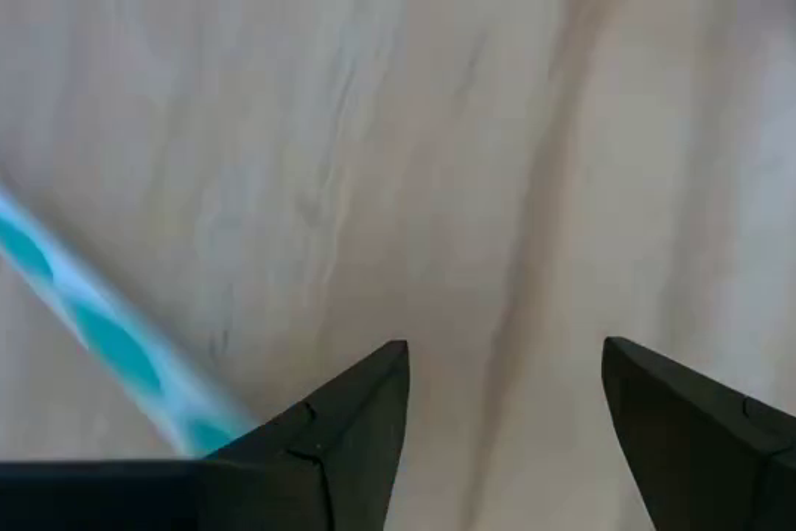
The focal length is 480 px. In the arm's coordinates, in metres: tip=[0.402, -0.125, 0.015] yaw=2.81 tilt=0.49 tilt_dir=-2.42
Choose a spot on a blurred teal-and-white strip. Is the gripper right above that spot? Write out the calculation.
Blurred teal-and-white strip: pixel (102, 332)
Where the gripper would land: (477, 345)
Offset right in the image ≈ -0.084 m
Offset up in the image ≈ 0.005 m
Image right, in the arm's axes = (cos(yaw), sin(yaw)) = (cos(2.81), sin(2.81)) = (-0.946, 0.326)
Image up, in the arm's axes = (-sin(yaw), cos(yaw)) = (-0.326, -0.946)
Move = offset right × image right + offset up × image up = -0.084 × (-0.946, 0.326) + 0.005 × (-0.326, -0.946) = (0.078, -0.032) m
Goal = tip + move = (0.402, -0.125) + (0.078, -0.032) = (0.480, -0.157) m
Length of the move = √(0.078² + (-0.032)²) = 0.084 m
Lined up (within 0.02 m)? 0.084 ≥ 0.02, so no
